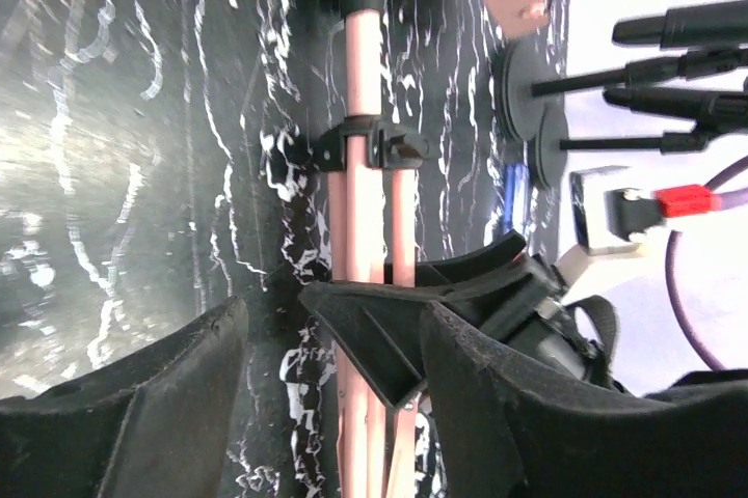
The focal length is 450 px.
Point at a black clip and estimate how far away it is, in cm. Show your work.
Location: (400, 150)
Opposite edges: (372, 116), (374, 167)
Span in the image = √((374 − 372)² + (167 − 116)²) = 51 px
Actual span ≈ 2.6 cm
Depth = focal length × actual span ÷ span in the image = 450 × 2.6 ÷ 51 = 22.9 cm
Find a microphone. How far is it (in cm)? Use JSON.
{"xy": [730, 23], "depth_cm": 33.7}
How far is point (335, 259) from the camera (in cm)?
26.2
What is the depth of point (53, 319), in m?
0.18
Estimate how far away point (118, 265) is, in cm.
19.9
